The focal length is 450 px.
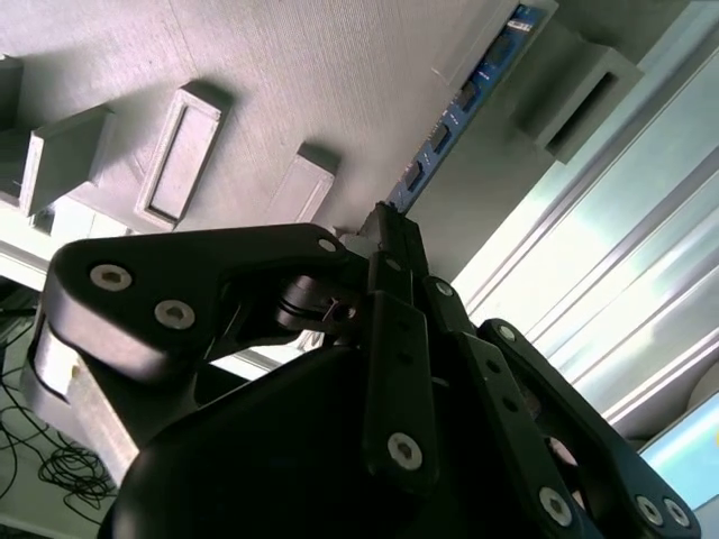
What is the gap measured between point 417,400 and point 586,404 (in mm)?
54

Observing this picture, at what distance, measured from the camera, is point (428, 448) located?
0.067 m

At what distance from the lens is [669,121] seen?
17.3 cm

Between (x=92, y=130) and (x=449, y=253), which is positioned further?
(x=449, y=253)

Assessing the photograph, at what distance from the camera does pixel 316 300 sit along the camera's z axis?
0.107 meters

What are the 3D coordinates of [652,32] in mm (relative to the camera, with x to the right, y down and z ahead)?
(101, -81, 151)

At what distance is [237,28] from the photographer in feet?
0.505

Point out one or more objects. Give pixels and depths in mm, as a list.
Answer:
- grey holder (305,188): 174 mm
- ram (465,97): 143 mm

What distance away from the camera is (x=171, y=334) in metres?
0.069

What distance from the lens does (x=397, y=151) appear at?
0.574ft

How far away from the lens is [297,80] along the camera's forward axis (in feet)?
0.533

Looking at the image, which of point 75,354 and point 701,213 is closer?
point 75,354

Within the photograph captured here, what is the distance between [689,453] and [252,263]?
251 millimetres

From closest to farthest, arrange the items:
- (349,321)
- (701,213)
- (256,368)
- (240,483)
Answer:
(240,483) < (349,321) < (701,213) < (256,368)

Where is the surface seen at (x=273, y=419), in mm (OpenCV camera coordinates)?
(-13, 23, 67)

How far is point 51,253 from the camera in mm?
216

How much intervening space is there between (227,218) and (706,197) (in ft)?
0.676

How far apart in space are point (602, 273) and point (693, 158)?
0.060m
